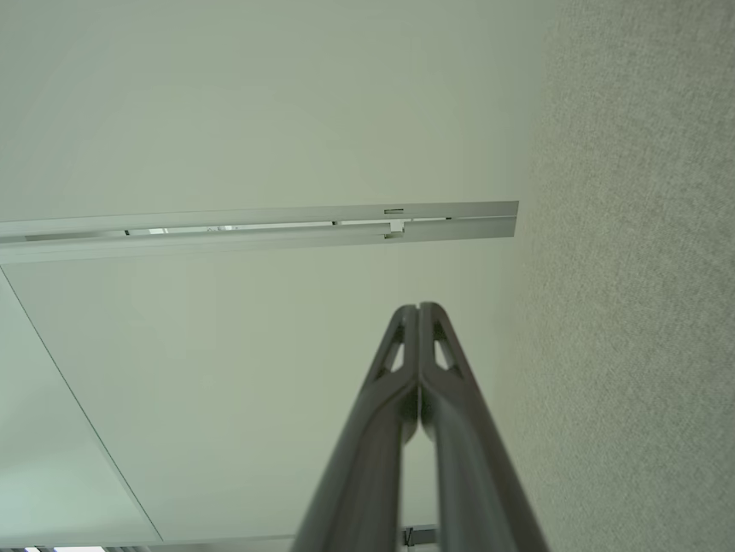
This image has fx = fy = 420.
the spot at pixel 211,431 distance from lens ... 104.1cm
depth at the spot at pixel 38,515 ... 122.9cm
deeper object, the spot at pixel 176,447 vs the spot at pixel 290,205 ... The spot at pixel 176,447
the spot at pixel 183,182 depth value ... 76.3cm
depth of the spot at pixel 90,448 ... 107.0cm
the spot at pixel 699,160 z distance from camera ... 15.4cm
